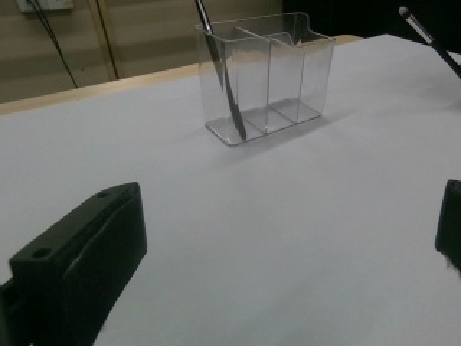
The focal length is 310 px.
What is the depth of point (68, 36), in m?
1.22
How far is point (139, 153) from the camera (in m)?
0.30
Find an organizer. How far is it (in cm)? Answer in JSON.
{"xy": [264, 58], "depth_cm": 27.1}
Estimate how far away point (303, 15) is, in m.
0.34
